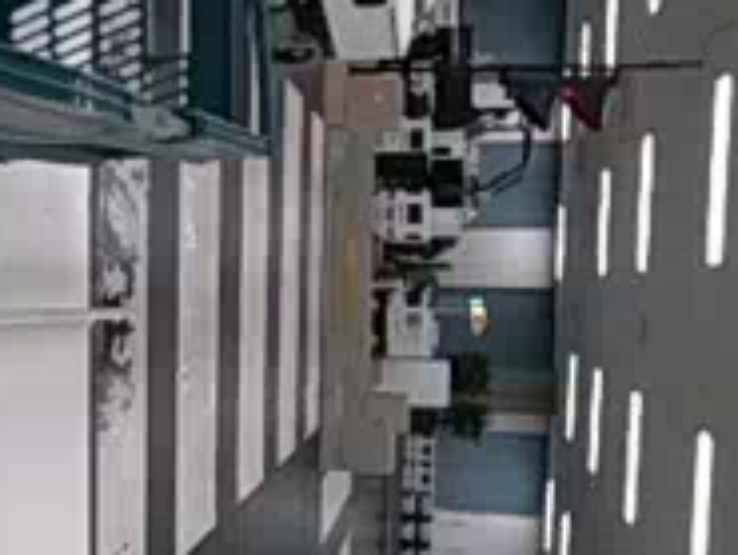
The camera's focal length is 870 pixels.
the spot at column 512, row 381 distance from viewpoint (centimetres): 1392
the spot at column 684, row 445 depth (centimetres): 691
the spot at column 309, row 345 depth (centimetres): 595
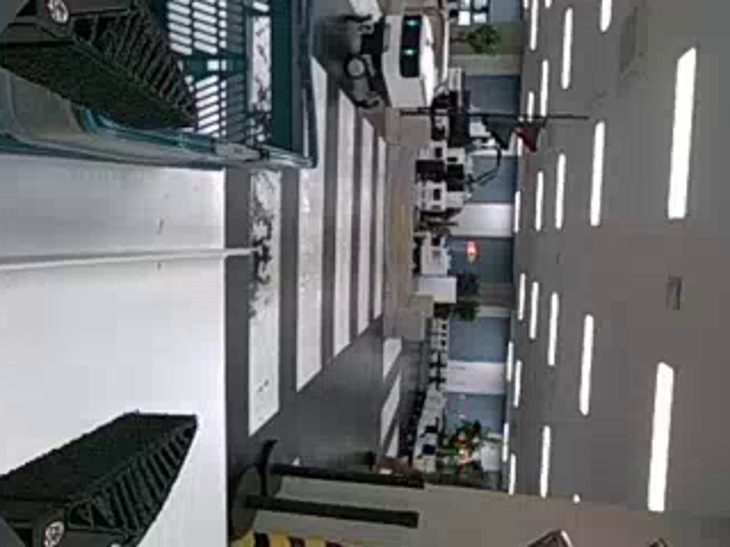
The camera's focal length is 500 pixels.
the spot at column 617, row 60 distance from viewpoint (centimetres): 544
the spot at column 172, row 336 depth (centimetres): 55
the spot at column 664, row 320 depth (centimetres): 390
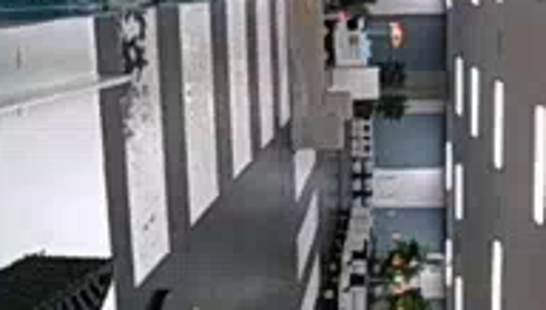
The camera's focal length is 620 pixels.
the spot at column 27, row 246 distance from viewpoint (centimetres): 55
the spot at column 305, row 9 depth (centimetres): 698
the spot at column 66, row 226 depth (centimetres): 61
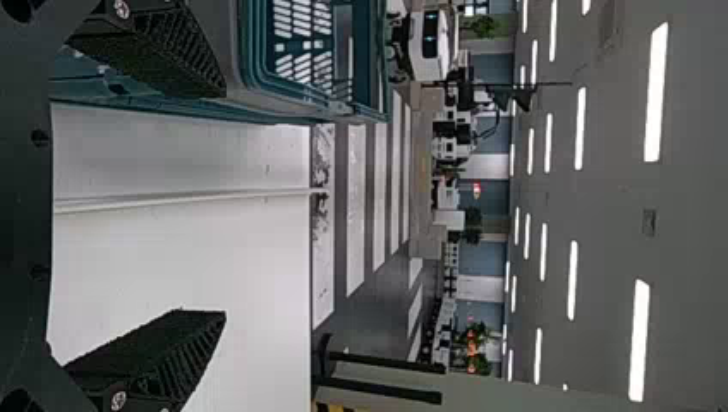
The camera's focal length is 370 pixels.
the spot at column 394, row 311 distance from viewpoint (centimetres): 544
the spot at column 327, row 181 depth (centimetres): 273
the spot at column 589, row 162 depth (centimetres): 533
